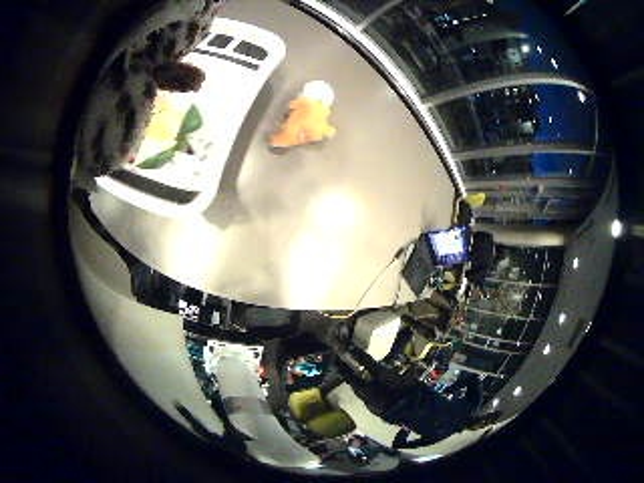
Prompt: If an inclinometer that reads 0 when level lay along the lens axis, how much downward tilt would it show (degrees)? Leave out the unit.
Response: 59

